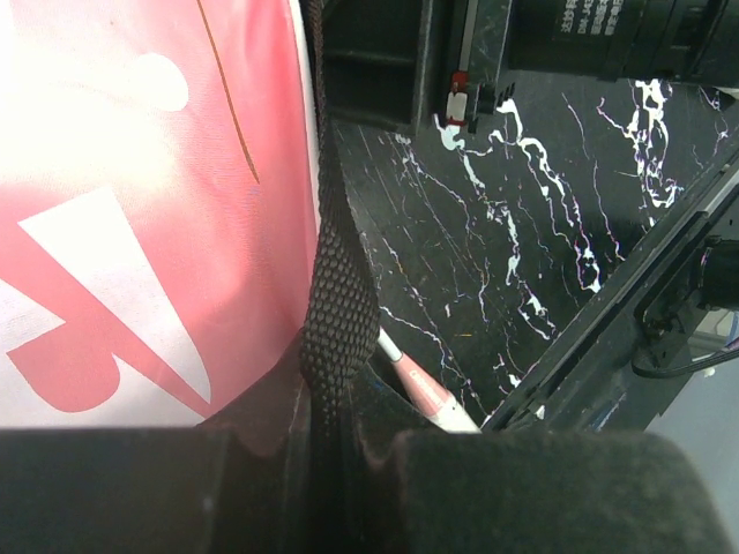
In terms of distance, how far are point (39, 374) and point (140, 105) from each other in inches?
4.78

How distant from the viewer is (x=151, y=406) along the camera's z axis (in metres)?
0.23

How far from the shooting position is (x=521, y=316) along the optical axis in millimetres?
361

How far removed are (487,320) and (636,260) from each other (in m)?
0.17

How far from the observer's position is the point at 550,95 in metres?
0.35

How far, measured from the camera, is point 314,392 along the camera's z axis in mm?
99

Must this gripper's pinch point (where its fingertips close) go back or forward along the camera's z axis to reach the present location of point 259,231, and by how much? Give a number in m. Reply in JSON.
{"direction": "forward", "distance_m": 0.089}

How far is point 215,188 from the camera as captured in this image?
0.23 metres

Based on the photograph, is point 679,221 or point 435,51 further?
point 679,221

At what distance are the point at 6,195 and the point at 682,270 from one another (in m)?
0.50

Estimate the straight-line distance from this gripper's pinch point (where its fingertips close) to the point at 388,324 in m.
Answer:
0.15

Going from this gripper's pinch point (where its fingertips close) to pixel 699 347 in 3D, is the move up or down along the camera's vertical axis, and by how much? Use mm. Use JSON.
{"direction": "down", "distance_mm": 47}

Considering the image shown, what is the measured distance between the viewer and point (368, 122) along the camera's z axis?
0.642 feet

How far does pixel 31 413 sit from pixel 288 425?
18.2cm

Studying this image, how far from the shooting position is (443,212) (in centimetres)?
31.2

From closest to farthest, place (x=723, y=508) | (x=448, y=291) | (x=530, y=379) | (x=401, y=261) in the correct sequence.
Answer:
(x=401, y=261) < (x=448, y=291) < (x=530, y=379) < (x=723, y=508)

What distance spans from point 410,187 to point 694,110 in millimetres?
309

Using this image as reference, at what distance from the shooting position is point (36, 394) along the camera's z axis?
7.87 inches

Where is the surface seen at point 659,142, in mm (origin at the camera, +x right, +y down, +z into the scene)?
(237, -110, 425)

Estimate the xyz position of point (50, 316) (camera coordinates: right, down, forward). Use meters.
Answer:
(-0.133, 0.017, 0.199)

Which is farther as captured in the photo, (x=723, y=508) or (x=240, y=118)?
(x=723, y=508)

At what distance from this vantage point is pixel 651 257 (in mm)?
441

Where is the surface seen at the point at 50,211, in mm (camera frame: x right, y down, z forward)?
(-130, -27, 194)

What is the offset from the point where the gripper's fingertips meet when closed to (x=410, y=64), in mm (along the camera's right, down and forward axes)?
(27, -95, 31)

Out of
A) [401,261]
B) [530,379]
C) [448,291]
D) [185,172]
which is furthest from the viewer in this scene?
[530,379]

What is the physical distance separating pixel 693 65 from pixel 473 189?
0.534 ft
